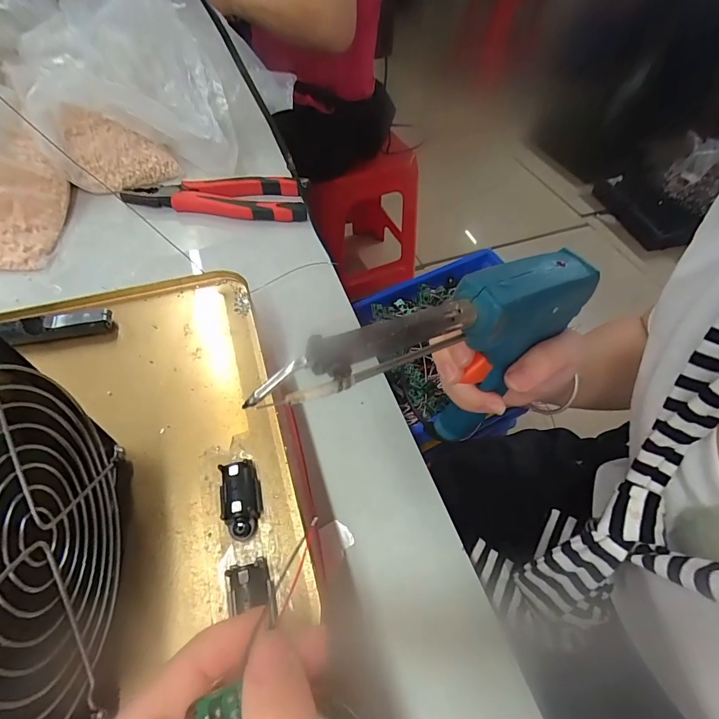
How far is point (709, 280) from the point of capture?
0.787ft

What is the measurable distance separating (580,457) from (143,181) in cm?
56.9

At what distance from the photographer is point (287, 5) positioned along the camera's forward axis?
2.221 feet

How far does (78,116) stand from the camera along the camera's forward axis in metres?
0.447

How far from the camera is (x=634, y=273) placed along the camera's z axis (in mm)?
1681

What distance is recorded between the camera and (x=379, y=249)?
1610mm

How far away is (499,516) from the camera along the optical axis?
40.2 cm

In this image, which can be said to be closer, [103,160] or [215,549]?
[215,549]

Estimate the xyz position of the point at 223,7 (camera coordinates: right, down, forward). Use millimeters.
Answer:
(-257, -667, 743)

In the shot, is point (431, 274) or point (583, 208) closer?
point (431, 274)

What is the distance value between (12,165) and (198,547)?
1.412 ft

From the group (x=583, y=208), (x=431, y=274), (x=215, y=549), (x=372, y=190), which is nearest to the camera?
(x=215, y=549)

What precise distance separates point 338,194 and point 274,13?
1.421ft

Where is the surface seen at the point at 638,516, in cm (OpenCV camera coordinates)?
(16.8, 9.5, 23.7)

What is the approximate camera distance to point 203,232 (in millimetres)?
437

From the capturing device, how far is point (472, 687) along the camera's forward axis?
0.219m

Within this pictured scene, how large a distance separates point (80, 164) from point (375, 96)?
708 millimetres

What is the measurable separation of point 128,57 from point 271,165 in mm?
180

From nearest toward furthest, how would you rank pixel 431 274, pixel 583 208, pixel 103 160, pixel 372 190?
pixel 103 160 < pixel 431 274 < pixel 372 190 < pixel 583 208

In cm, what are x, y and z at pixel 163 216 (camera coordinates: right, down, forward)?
(-21.4, -15.6, 42.9)

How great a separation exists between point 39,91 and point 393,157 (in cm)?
84.5

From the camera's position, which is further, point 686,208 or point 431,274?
point 686,208

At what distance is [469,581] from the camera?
0.246 meters
